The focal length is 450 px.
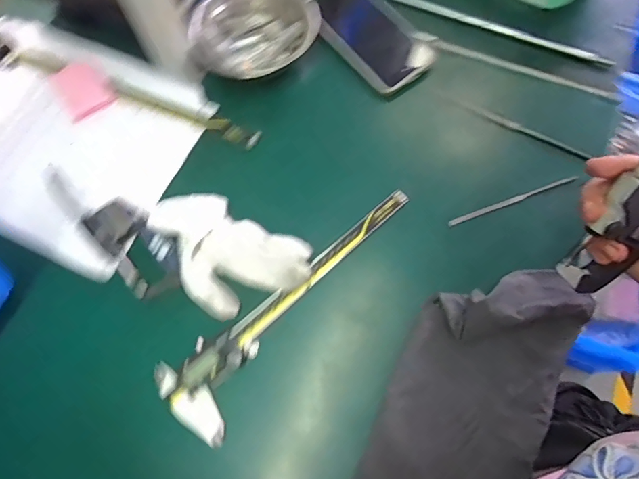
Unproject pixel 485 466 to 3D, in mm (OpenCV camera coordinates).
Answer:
(133, 181, 361)

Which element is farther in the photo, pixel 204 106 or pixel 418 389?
pixel 204 106

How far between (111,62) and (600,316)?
976 mm

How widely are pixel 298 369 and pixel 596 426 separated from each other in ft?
1.009

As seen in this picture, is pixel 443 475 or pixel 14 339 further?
pixel 14 339

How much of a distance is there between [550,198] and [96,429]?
47.9 centimetres

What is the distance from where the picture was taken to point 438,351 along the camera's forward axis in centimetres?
38.2

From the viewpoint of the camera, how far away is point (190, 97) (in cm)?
49.0

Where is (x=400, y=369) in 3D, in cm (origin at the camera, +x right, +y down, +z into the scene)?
(6.9, 11.0, 38.3)

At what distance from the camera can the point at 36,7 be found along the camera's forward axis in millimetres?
531

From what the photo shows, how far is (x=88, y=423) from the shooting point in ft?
1.391

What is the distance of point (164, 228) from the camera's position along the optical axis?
17.02 inches

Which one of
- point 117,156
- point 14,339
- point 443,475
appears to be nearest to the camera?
point 443,475

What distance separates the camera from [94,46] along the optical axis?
1.678 feet

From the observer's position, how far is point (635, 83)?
3.191ft

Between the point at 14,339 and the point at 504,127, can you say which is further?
the point at 504,127

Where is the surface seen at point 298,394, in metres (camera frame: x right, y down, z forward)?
(-0.024, 0.176, 0.513)

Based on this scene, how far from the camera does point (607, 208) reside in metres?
0.305

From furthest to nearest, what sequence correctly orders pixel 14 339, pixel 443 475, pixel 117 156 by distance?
pixel 117 156, pixel 14 339, pixel 443 475

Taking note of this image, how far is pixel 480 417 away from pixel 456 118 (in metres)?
0.308

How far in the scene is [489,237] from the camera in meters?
0.473

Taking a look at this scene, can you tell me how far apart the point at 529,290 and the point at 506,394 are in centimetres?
9.0

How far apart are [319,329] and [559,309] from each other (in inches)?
10.19
